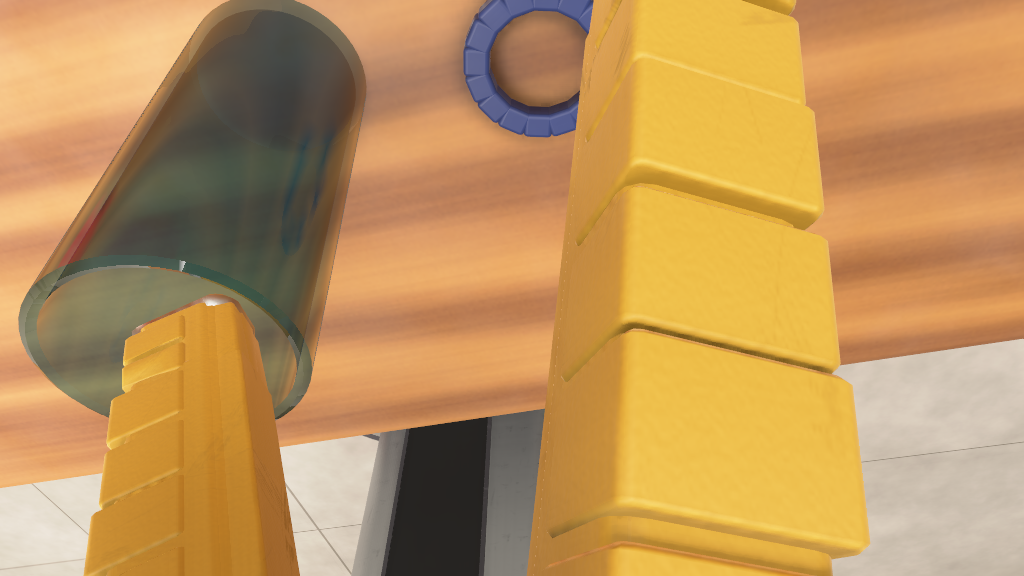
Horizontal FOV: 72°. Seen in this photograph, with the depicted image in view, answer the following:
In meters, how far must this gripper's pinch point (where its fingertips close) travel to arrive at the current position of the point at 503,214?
0.117

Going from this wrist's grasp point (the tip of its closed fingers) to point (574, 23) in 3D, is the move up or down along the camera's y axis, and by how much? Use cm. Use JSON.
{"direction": "up", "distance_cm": 7.4}

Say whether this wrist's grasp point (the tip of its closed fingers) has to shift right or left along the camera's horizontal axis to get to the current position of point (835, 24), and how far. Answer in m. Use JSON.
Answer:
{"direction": "right", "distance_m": 0.095}

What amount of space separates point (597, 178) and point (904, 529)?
2037mm

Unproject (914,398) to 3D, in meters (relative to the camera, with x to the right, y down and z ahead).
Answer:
(0.828, 0.227, 1.449)

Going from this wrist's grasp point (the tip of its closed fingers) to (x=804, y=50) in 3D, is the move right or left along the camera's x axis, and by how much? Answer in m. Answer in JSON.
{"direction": "right", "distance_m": 0.088}

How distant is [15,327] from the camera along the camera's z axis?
29.7 cm

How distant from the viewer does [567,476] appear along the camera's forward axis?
5.0 cm

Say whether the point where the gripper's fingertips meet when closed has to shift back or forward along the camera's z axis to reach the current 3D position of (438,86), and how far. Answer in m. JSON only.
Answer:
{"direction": "forward", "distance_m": 0.085}

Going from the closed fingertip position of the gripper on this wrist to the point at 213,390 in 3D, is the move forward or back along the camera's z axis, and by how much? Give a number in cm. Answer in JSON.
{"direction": "back", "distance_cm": 2.1}

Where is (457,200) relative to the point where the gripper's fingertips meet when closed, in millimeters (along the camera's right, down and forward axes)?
(-21, -26, 112)

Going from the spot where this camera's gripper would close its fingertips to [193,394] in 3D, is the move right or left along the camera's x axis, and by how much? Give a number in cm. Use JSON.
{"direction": "left", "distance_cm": 5.6}

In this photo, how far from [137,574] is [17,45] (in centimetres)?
20.1

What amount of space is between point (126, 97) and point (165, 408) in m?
0.155

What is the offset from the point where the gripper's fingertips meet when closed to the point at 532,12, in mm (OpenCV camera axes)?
(4, -77, 70)

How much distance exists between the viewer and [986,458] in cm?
156.8

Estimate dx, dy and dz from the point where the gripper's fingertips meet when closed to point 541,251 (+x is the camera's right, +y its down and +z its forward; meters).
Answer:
(0.009, -0.008, 0.126)

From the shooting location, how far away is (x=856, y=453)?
0.046m

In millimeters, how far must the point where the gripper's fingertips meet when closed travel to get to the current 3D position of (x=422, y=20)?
108

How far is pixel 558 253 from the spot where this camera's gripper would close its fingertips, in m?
0.127
